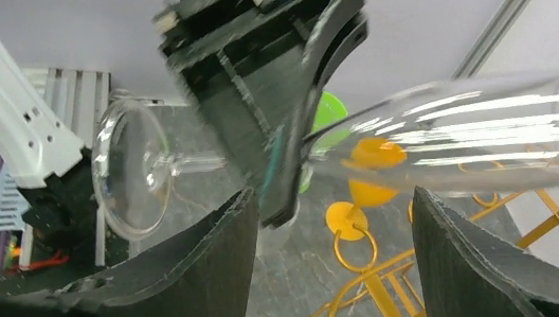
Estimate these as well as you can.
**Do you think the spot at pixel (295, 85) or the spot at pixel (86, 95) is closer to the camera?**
spot at pixel (295, 85)

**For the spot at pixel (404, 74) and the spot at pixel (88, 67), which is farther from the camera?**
spot at pixel (404, 74)

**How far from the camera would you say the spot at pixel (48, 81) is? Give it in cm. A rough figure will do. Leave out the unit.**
78

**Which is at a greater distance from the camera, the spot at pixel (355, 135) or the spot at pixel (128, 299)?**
spot at pixel (355, 135)

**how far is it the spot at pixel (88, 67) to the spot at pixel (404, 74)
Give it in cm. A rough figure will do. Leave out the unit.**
62

